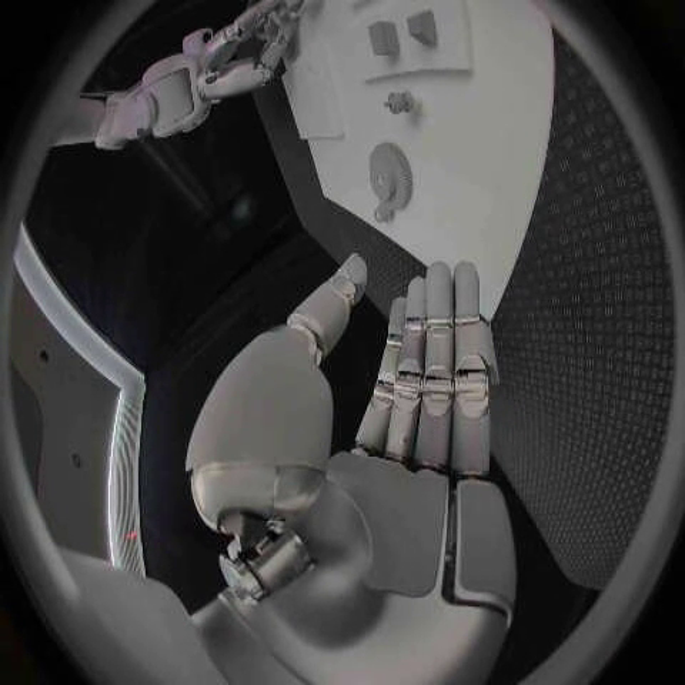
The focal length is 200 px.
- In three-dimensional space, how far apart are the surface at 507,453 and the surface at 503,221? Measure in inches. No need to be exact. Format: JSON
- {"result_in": 10}
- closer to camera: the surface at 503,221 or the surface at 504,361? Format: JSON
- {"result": "surface at 503,221"}
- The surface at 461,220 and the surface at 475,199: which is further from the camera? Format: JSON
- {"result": "surface at 461,220"}
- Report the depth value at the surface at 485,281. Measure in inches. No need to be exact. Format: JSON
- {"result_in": 5}
